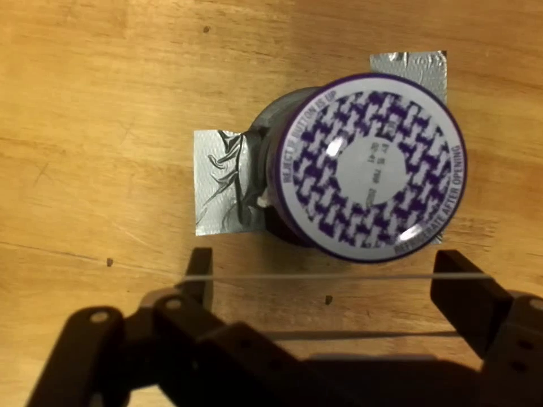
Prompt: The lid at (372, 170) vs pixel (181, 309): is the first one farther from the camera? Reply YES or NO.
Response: YES

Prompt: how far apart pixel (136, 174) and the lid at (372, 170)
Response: ~17.9 cm

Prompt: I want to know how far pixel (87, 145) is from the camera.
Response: ~27.1 cm

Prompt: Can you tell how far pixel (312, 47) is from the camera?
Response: ~27.0 cm

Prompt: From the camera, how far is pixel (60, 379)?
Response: ~8.3 cm

